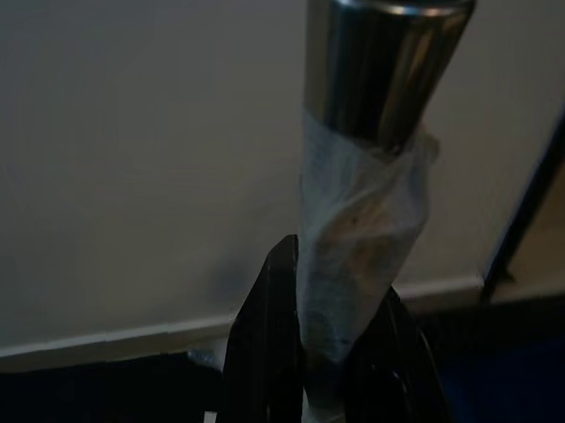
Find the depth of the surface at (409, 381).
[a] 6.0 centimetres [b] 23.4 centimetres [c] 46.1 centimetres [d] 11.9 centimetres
a
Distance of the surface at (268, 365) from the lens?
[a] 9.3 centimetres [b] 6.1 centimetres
b
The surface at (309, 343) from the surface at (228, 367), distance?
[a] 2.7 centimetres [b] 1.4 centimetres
b
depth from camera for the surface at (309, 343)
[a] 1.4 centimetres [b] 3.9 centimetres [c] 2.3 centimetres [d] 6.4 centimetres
d
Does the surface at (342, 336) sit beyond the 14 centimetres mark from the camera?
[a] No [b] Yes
a
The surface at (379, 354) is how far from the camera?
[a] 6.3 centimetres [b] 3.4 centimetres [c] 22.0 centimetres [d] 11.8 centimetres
a
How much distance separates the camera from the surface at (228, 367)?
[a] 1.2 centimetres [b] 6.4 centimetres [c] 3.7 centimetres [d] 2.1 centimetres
b
